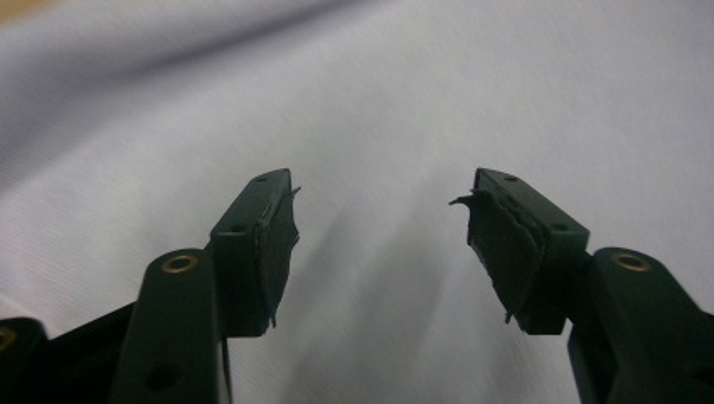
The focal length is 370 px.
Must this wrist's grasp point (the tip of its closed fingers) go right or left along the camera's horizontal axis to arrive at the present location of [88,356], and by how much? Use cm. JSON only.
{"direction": "left", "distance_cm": 5.9}

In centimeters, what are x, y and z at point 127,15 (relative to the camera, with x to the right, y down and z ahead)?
(-11.4, -9.2, 17.9)

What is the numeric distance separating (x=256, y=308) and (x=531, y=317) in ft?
0.201

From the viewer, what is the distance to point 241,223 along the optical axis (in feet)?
0.260

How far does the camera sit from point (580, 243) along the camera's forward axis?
75 mm

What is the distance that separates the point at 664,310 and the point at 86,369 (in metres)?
0.101

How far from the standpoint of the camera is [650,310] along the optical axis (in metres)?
0.062

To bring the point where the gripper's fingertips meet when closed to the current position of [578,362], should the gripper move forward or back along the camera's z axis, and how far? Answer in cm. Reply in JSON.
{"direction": "back", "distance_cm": 3.9}

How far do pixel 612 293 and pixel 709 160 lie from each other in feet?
0.567

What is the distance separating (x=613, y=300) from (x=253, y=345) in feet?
0.357

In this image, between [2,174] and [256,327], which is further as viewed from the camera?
[2,174]

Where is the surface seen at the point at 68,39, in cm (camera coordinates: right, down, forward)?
(-13.6, -7.7, 17.1)

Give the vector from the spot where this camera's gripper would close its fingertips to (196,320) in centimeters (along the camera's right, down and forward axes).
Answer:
(-3.6, 1.7, -5.3)

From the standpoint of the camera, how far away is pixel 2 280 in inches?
5.01

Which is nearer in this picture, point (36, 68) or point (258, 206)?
point (258, 206)

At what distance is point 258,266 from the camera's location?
3.04 inches

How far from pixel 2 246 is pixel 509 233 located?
0.563 feet

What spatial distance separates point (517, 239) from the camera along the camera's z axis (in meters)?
0.086

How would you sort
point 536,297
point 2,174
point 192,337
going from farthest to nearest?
point 2,174 > point 536,297 > point 192,337

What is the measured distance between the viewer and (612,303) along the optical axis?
65 millimetres

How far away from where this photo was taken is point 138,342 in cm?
5.5

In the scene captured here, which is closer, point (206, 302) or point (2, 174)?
point (206, 302)

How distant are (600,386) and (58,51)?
0.234m

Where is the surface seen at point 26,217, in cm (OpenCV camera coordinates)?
(-12.6, 0.6, 13.8)

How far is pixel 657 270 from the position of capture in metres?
0.072

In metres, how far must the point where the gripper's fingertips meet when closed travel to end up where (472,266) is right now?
0.055

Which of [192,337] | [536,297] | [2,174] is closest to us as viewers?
[192,337]
